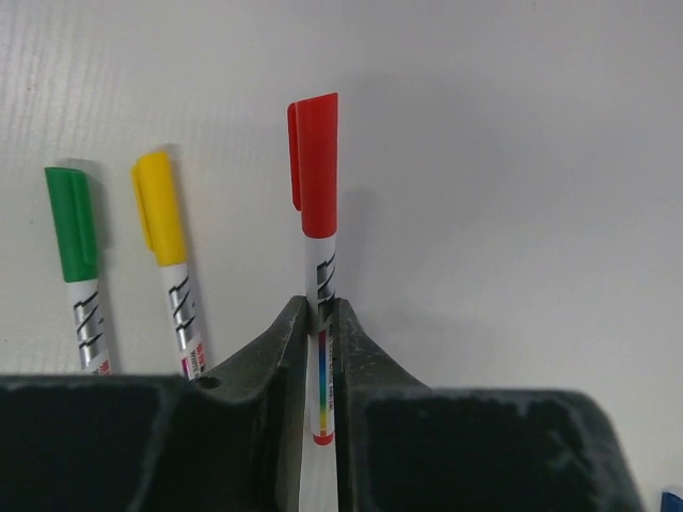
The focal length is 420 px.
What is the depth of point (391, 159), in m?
0.184
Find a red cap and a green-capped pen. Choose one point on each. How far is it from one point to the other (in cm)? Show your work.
Red cap: at (312, 117), depth ≈ 10.9 cm
Green-capped pen: at (67, 184), depth ≈ 14.5 cm
Gap across the image ≈ 8.9 cm
Depth gap = 14.5 − 10.9 = 3.6 cm
Straight-line distance = √(gap across the image² + depth gap²) = √(8.9² + 3.6²) = 9.6 cm
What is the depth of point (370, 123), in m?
0.181
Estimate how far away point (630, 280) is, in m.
0.222
